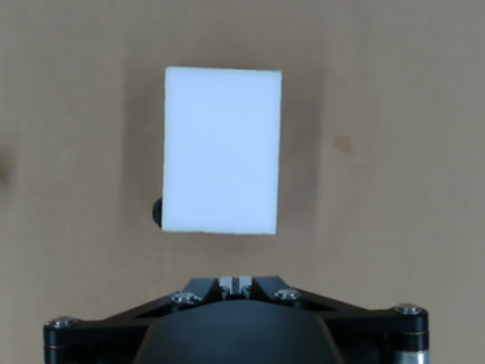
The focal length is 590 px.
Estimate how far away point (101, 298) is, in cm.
39.2
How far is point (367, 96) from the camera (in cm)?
38.6
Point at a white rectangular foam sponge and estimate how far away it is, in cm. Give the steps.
Location: (222, 101)
Edges: (218, 233), (224, 70)
Apparent span = sqrt((224 - 218)^2 + (233 - 70)^2) = 163 px
Real span ≈ 9.8 cm
Distance = focal length * real span / apparent span = 590 * 9.8 / 163 = 35.5 cm
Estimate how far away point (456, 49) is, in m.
0.385
